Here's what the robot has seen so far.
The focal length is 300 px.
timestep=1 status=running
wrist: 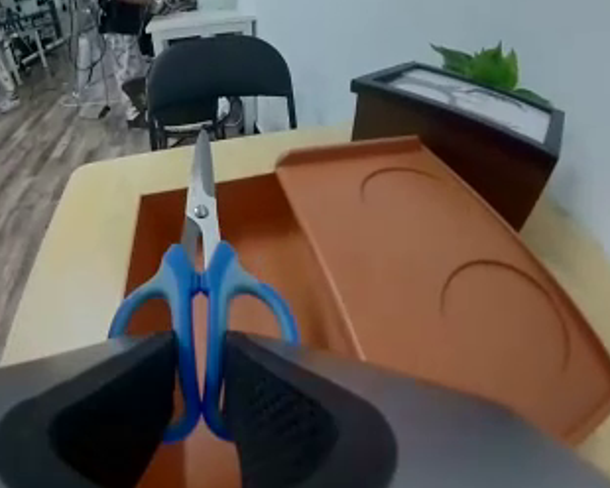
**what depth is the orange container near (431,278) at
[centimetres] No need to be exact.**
19 cm

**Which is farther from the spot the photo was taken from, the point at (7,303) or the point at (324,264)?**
the point at (7,303)

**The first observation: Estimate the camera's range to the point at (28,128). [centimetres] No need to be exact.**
178 cm

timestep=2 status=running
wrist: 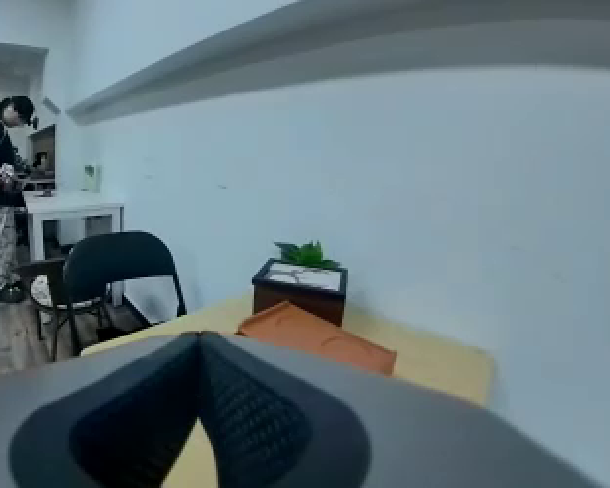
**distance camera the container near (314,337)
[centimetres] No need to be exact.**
57 cm

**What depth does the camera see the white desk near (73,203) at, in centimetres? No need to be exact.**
156 cm

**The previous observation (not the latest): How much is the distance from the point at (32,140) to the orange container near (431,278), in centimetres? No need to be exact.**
283 cm

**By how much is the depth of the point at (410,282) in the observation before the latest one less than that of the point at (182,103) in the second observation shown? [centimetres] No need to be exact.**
96 cm

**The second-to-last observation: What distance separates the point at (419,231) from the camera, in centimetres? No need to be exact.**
21 cm

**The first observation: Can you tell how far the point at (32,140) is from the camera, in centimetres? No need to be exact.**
165 cm

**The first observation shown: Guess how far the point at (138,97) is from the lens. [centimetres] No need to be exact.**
100 cm

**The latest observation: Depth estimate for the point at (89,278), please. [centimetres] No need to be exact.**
88 cm

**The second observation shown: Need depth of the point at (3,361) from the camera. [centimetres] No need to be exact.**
105 cm

